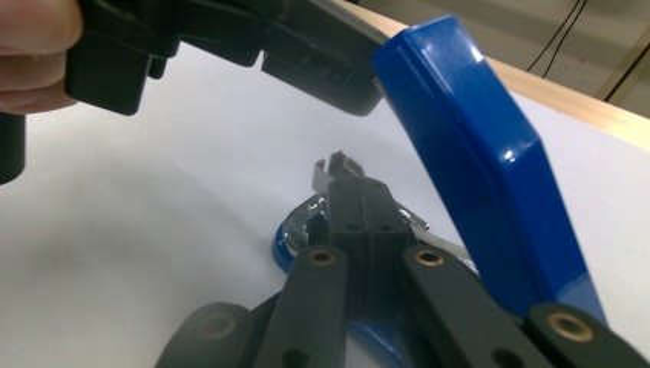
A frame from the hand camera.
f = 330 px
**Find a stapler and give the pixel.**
(482, 161)

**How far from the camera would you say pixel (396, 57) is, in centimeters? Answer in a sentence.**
The picture puts pixel (396, 57) at a depth of 8.5 centimetres.

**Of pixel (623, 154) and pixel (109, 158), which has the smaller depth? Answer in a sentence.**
Of pixel (109, 158) and pixel (623, 154), the one nearer the lens is pixel (109, 158).

